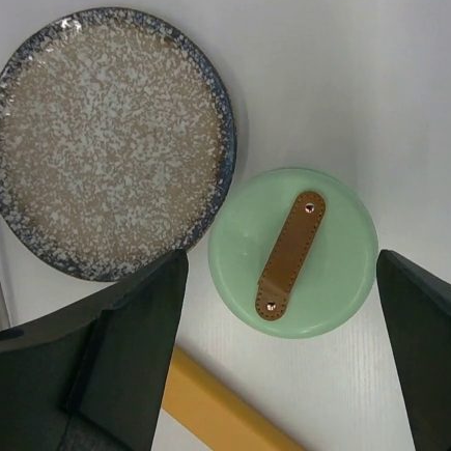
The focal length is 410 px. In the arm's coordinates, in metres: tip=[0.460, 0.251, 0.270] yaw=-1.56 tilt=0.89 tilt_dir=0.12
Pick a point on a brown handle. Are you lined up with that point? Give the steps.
Brown handle: pixel (279, 275)
Going straight down, the gripper lands at: (302, 241)
Offset right in the picture ~ -0.013 m
Offset up in the picture ~ -0.018 m
Picture right, in the arm's axes = (cos(yaw), sin(yaw)) = (cos(-1.56), sin(-1.56)) = (0.011, -1.000)
Picture up, in the arm's axes = (-sin(yaw), cos(yaw)) = (1.000, 0.011)
Move = offset right * picture right + offset up * picture up = -0.013 * (0.011, -1.000) + (-0.018) * (1.000, 0.011) = (-0.018, 0.013) m
New position = tip + move = (0.460, 0.251) + (-0.018, 0.013) = (0.442, 0.264) m
Distance to move = sqrt((-0.018)**2 + 0.013**2) = 0.022 m
Lined up (within 0.02 m)? 0.022 >= 0.02, so no
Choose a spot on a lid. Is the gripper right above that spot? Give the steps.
Lid: pixel (335, 279)
Going straight down, the gripper lands at: (302, 241)
Offset right in the picture ~ 0.018 m
Offset up in the picture ~ -0.023 m
Picture right, in the arm's axes = (cos(yaw), sin(yaw)) = (cos(-1.56), sin(-1.56)) = (0.011, -1.000)
Picture up, in the arm's axes = (-sin(yaw), cos(yaw)) = (1.000, 0.011)
Move = offset right * picture right + offset up * picture up = 0.018 * (0.011, -1.000) + (-0.023) * (1.000, 0.011) = (-0.023, -0.018) m
New position = tip + move = (0.460, 0.251) + (-0.023, -0.018) = (0.437, 0.233) m
Distance to move = sqrt((-0.023)**2 + (-0.018)**2) = 0.029 m
Lined up (within 0.02 m)? 0.029 >= 0.02, so no
